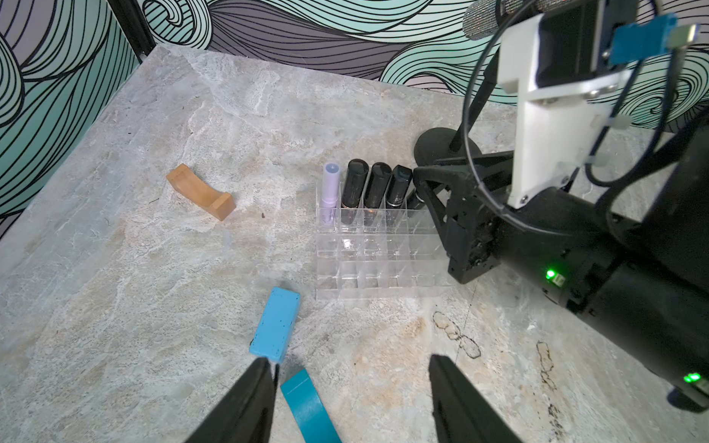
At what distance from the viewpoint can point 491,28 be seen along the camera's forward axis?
28.7 cm

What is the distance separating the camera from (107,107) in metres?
0.358

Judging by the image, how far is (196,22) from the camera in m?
0.452

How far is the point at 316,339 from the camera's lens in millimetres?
256

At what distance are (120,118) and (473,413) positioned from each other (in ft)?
1.616

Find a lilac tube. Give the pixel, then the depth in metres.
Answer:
(330, 186), 0.247 metres

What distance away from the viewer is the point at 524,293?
321 mm

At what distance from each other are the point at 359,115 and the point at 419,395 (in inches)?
15.13

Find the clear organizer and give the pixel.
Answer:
(376, 264)

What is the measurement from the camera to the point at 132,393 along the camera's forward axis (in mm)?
212

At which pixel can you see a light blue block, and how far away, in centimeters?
(275, 325), 22.9 centimeters

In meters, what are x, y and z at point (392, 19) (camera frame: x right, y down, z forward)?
(0.066, -0.329, 0.449)

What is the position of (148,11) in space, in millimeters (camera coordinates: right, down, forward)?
(-355, -340, 440)

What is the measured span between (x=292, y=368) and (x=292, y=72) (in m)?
0.448

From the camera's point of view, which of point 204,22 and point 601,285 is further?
point 204,22

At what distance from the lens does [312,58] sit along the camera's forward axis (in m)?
0.494

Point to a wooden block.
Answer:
(200, 192)

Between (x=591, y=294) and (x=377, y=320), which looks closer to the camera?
(x=591, y=294)

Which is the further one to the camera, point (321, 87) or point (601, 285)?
point (321, 87)

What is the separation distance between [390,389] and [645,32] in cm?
28.1

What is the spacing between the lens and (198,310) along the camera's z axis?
9.92 inches
